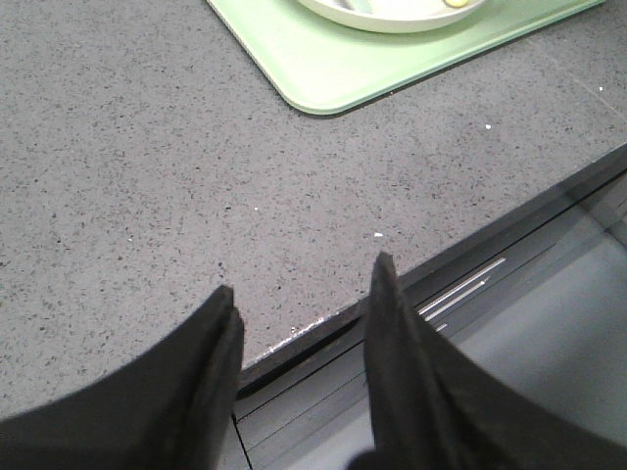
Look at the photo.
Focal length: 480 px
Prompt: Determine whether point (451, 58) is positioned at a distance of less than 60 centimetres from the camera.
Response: Yep

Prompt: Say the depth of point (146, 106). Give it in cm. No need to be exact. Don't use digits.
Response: Thirty-six centimetres

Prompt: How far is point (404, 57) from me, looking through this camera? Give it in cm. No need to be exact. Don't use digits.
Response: Forty-one centimetres

